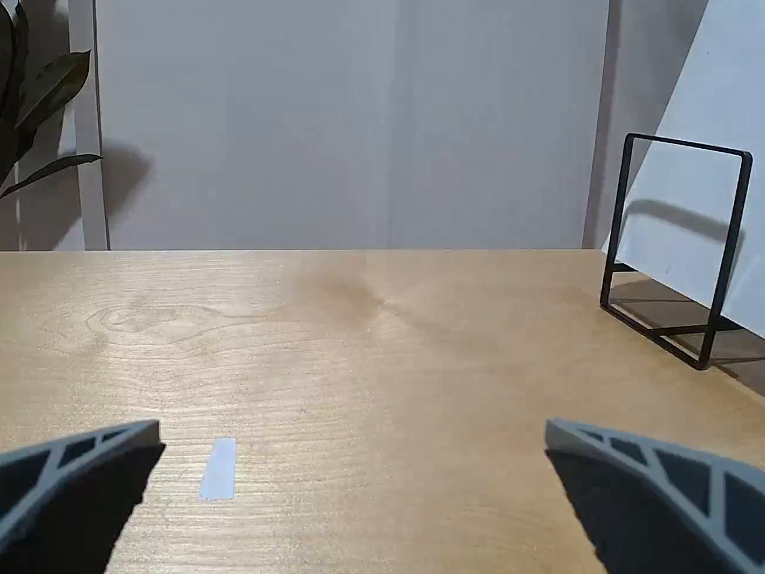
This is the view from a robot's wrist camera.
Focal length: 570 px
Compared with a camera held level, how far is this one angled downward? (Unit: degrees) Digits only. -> 19
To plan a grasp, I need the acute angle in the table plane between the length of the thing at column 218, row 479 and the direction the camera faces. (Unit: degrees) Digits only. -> 5
